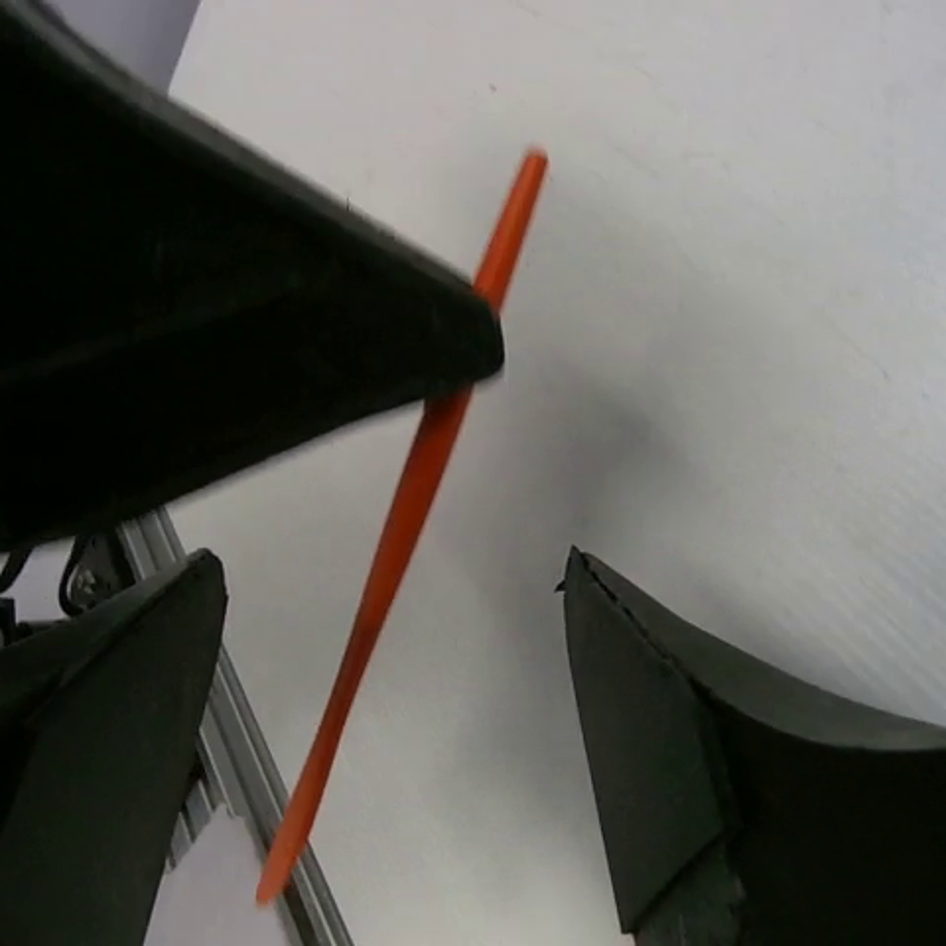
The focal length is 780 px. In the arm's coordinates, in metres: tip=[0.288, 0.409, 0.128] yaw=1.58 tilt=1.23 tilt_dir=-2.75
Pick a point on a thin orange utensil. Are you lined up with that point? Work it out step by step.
Thin orange utensil: pixel (440, 418)
Spot straight below the gripper: (393, 570)
Gap right in the image ≈ 0.020 m
Gap up in the image ≈ 0.025 m
Image right, in the arm's axes = (cos(yaw), sin(yaw)) = (cos(1.58), sin(1.58)) = (-0.009, 1.000)
Image up, in the arm's axes = (-sin(yaw), cos(yaw)) = (-1.000, -0.009)
Move = gap right * image right + gap up * image up = 0.020 * (-0.009, 1.000) + 0.025 * (-1.000, -0.009) = (-0.025, 0.020) m
New position = tip + move = (0.288, 0.409) + (-0.025, 0.020) = (0.263, 0.429) m
Distance to move = sqrt((-0.025)^2 + 0.020^2) = 0.032 m
Lined up (within 0.02 m)? 0.032 >= 0.02, so no
